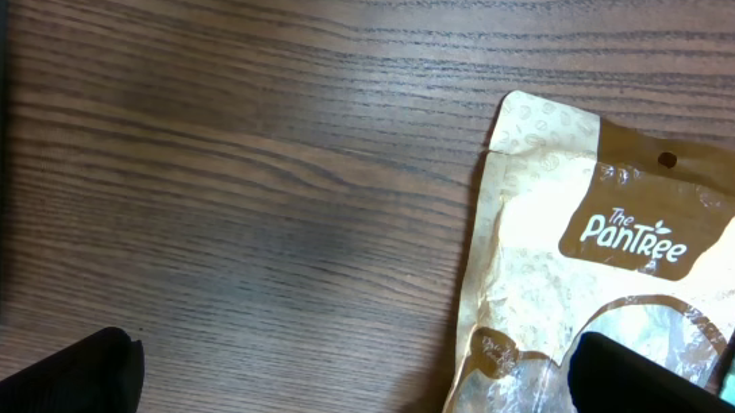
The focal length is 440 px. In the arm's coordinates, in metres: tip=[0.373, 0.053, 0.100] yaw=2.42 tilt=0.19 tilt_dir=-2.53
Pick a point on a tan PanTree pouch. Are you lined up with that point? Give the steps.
Tan PanTree pouch: pixel (623, 250)
Where the gripper would land: (331, 210)
Offset right in the image ≈ 0.132 m
Offset up in the image ≈ -0.015 m
Image right, in the arm's axes = (cos(yaw), sin(yaw)) = (cos(2.42), sin(2.42)) = (-0.751, 0.661)
Image up, in the arm's axes = (-sin(yaw), cos(yaw)) = (-0.661, -0.751)
Move = offset right * image right + offset up * image up = 0.132 * (-0.751, 0.661) + (-0.015) * (-0.661, -0.751) = (-0.089, 0.099) m
Goal = tip + move = (0.373, 0.053) + (-0.089, 0.099) = (0.284, 0.152) m
Length of the move = sqrt((-0.089)^2 + 0.099^2) = 0.133 m
Lined up (within 0.02 m)? 0.133 >= 0.02, so no
